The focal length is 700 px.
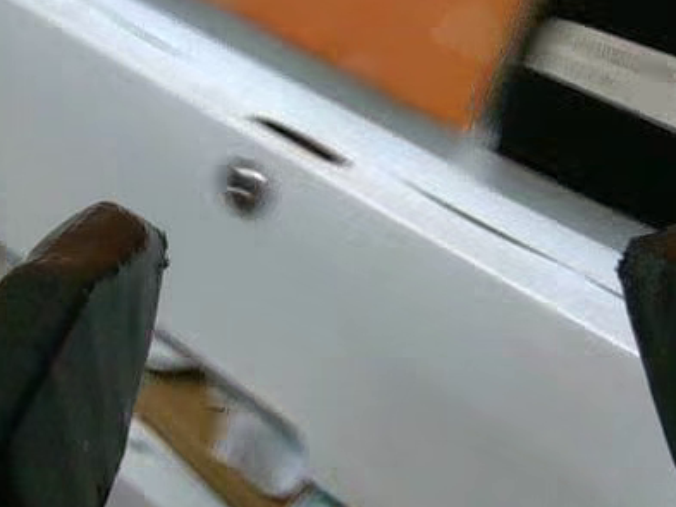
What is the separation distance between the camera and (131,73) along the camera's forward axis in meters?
0.260

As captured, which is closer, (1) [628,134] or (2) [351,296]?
(1) [628,134]

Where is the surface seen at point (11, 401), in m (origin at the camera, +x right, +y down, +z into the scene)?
(-0.027, 0.012, 0.058)

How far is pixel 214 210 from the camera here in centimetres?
26.6

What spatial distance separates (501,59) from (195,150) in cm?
11.8

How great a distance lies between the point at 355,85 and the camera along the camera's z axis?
0.236 meters

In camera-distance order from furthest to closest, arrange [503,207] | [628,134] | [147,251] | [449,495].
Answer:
[449,495], [503,207], [628,134], [147,251]

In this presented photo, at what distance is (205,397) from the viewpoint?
1.270ft

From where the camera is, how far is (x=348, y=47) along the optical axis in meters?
0.223

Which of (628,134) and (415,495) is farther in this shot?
(415,495)

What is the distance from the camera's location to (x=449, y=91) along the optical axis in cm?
21.0

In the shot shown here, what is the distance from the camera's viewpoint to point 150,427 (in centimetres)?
41.9

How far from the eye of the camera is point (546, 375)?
0.713 feet

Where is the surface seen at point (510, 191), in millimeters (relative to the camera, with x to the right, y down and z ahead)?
(55, -20, 222)

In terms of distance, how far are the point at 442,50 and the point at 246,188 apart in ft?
0.287

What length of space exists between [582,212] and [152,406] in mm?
279

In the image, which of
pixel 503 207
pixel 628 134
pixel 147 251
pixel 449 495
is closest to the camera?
pixel 147 251

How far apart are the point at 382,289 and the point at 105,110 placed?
0.441 feet

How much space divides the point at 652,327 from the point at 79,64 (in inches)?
9.72

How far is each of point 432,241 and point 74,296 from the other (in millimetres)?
161

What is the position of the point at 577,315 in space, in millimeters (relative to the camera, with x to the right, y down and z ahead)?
(70, 18, 205)

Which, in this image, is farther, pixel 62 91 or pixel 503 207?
pixel 62 91

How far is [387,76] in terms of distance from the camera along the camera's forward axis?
8.68 inches
